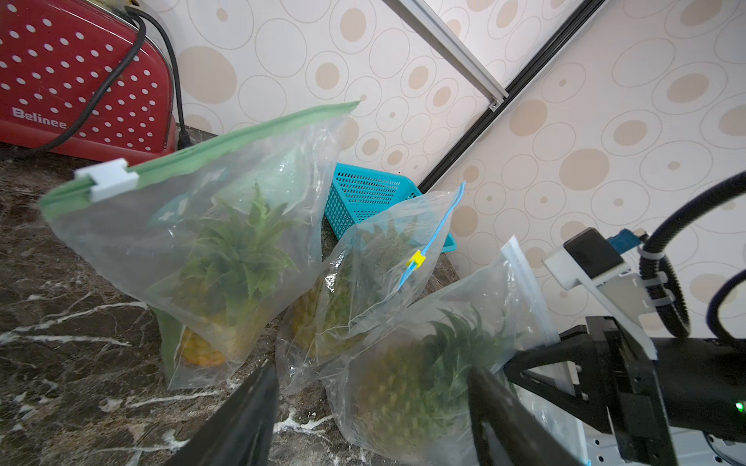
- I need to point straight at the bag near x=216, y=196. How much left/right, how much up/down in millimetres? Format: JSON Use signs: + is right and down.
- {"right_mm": -91, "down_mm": -36}
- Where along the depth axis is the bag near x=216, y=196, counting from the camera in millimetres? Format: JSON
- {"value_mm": 154}
